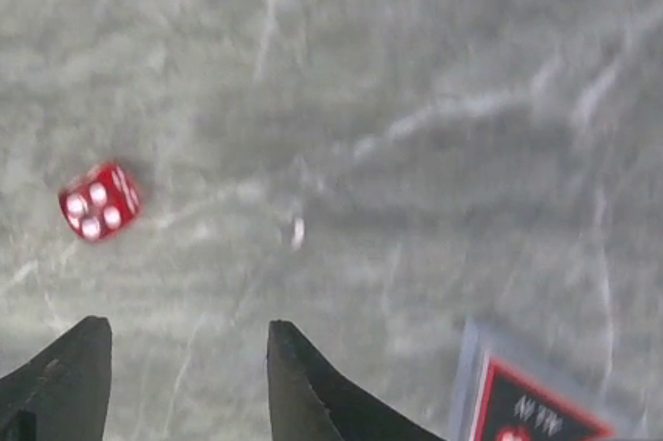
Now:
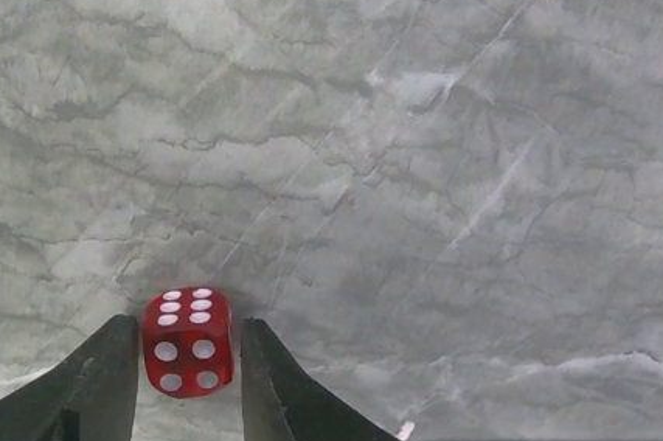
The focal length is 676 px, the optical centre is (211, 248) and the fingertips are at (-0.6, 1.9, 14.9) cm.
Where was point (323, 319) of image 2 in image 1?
[195, 157]
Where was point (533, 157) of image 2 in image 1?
out of view
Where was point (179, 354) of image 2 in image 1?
[86, 204]
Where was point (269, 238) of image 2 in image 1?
[130, 111]
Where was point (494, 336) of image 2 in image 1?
[325, 126]
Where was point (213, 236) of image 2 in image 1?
[93, 124]
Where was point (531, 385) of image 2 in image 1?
[375, 155]
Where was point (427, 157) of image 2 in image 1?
[208, 9]
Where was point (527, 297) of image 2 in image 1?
[332, 88]
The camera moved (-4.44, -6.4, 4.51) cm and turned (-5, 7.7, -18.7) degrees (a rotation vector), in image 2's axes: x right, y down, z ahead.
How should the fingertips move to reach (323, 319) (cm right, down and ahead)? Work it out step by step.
In image 1: (195, 157)
Lens distortion: small
Corrected for the turn = (195, 157) rotated by (5, -7.7, 18.7) degrees = (145, 81)
Disparity in y = 81 - 319 = -238 px
Pixels from centre = 81 - 248 = -167 px
Depth = (focal length × move down - pixels from centre × move ahead) / disparity = (676 × (-6.4) - (-167) × 4.51) / (-238) = (-4326.4 - (-753.17)) / (-238) = -3573.23 / (-238) = 15.0 cm
Right of the camera = (x - centre x) × depth / focal length = (323 - 211) × 15.0 / 676 = 2.5 cm
Down from the camera = (y - centre y) × depth / focal length = (319 - 248) × 15.0 / 676 = 1.6 cm
Offset = (right, down, depth) - fingertips = (2.5, 1.6, 15.0) - (-0.6, 1.9, 14.9) = (3.1, -0.3, 0.1) cm
Between the fingers? maybe
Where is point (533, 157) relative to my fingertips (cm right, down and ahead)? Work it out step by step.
In image 1: out of view, so can't triangulate
Estimated depth ≈ 13.4 cm
Right of the camera = (x - centre x) × depth / focal length = (533 - 211) × 13.4 / 676 = 6.4 cm
Down from the camera = (y - centre y) × depth / focal length = (157 - 248) × 13.4 / 676 = -1.8 cm
Offset = (right, down, depth) - fingertips = (6.4, -1.8, 13.4) - (-0.6, 1.9, 14.9) = (7.0, -3.7, -1.5) cm
Between the fingers? no
